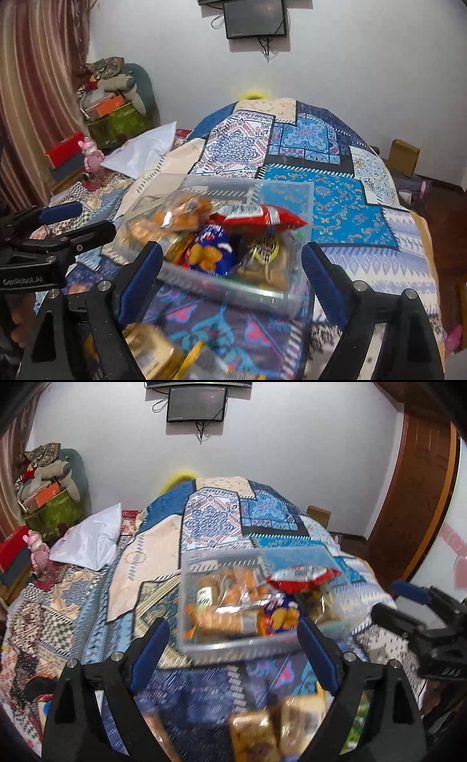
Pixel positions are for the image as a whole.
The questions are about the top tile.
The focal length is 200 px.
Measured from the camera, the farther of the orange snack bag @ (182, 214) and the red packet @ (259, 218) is the orange snack bag.
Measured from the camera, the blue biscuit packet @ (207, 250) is 225 mm away.
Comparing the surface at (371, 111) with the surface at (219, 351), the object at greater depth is the surface at (371, 111).
